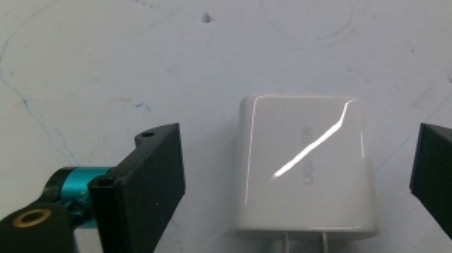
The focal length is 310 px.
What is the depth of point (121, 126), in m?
0.130
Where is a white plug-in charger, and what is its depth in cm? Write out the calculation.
Position in the image: (305, 166)
Endpoints: (234, 190), (374, 190)
Size in pixels = 374 - 234 = 140 px
Actual size ~ 4.5 cm
Depth = focal length * actual size / size in pixels = 310 * 4.5 / 140 = 10.0 cm
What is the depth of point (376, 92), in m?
0.142
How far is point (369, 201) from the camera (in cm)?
9.8
